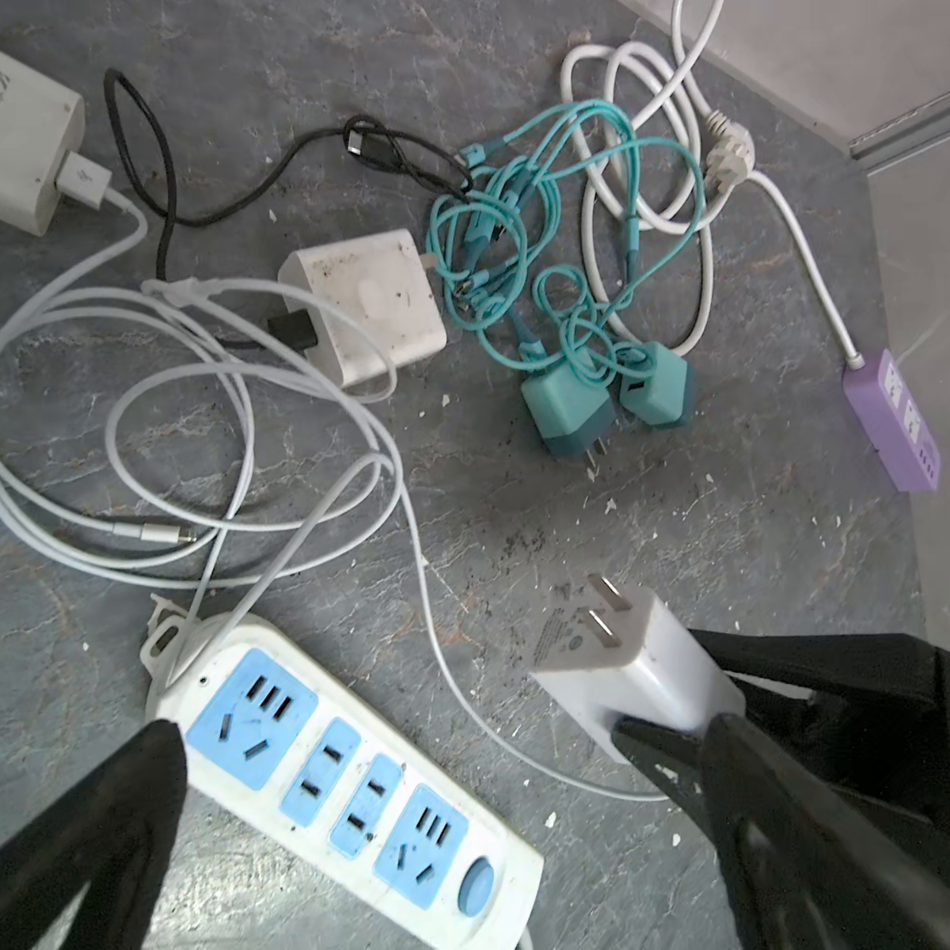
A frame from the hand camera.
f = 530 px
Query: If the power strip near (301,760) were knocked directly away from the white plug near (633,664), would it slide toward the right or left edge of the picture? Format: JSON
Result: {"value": "left"}
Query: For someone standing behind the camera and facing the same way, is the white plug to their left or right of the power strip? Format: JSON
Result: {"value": "right"}
